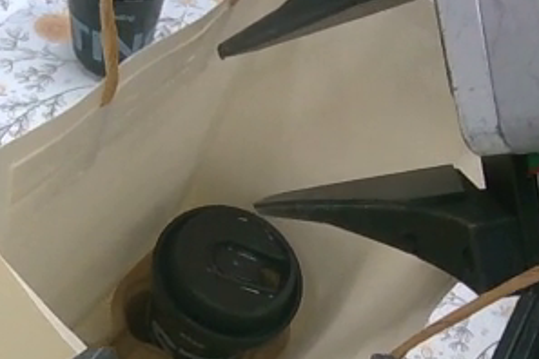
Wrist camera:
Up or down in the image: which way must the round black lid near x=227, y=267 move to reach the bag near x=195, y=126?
up

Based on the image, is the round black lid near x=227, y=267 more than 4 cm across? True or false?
true

